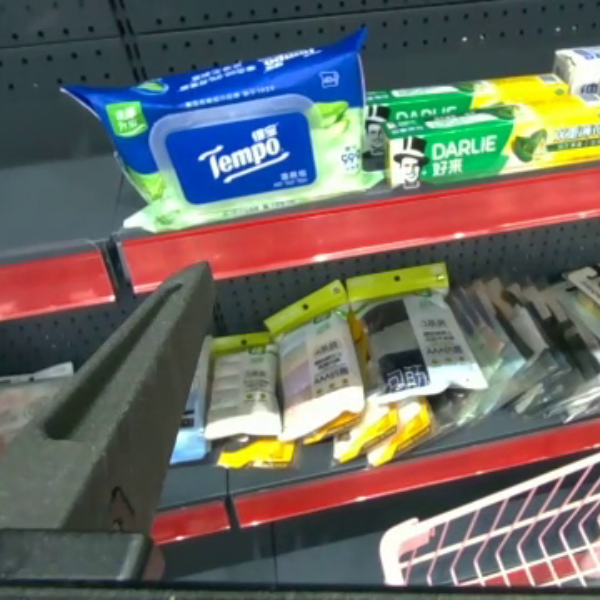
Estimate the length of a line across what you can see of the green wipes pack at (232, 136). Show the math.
Real size ≈ 16.1 cm
Edge pixels: (119, 158), (361, 112)
Size in the image = √((361 - 119)² + (158 - 112)²) = 246 px
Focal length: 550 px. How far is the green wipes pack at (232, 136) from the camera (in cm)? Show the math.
Depth = focal length × real size / size in the image = 550 × 16.1 / 246 = 36.0 cm
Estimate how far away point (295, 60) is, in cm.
35.5
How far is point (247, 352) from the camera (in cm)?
79.8
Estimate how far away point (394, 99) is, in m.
0.446
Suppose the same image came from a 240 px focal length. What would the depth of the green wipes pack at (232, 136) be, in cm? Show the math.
Depth = focal length × real size / size in the image = 240 × 16.1 / 246 = 15.7 cm
